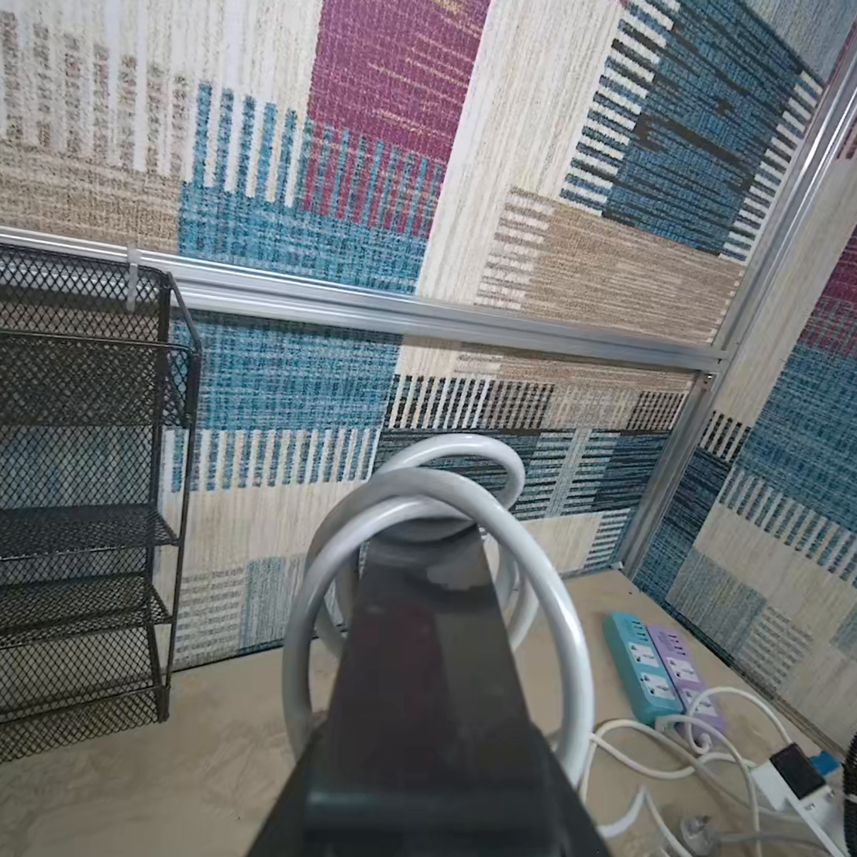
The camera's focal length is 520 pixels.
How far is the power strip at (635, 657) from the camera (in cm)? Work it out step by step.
True size ≈ 14.3 cm
Edges: (617, 613), (660, 715)
Size in pixels = √((660 − 617)² + (715 − 613)²) = 111 px
Distance from the camera = focal length × true size ÷ size in pixels = 520 × 14.3 ÷ 111 = 67.0 cm
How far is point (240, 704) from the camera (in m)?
0.52
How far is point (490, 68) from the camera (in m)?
0.43
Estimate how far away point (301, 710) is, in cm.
10.8
